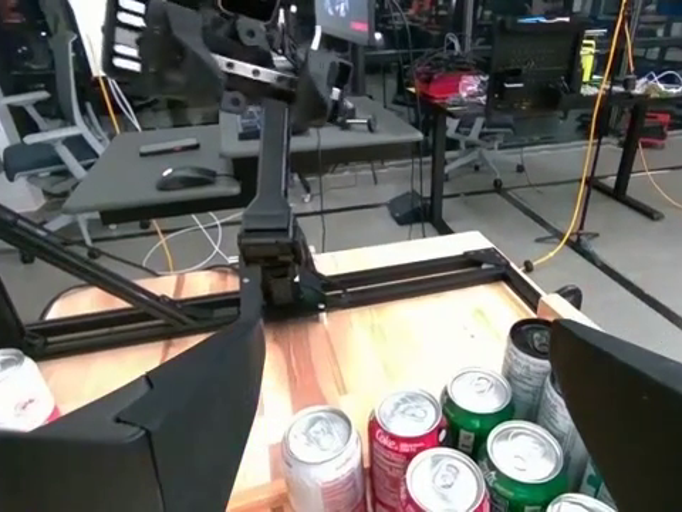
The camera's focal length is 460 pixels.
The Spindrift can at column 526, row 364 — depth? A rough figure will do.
about 38 cm
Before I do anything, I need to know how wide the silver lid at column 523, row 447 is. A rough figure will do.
about 5 cm
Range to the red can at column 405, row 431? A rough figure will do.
about 35 cm
